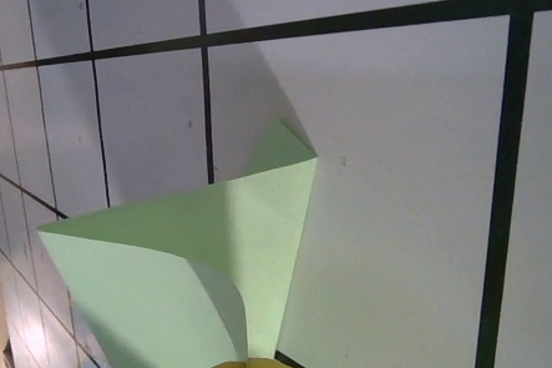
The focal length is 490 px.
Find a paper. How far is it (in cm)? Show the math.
Location: (178, 278)
Opposite edges: (88, 321), (301, 227)
Size in pixels = sqrt((301 - 88)^2 + (321 - 227)^2) = 233 px
Physical size: about 7.1 cm
Distance = focal length * physical size / size in pixels = 490 * 7.1 / 233 = 14.9 cm
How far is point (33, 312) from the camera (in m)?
0.488
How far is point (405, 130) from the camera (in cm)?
10.6
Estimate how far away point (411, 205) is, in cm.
10.9
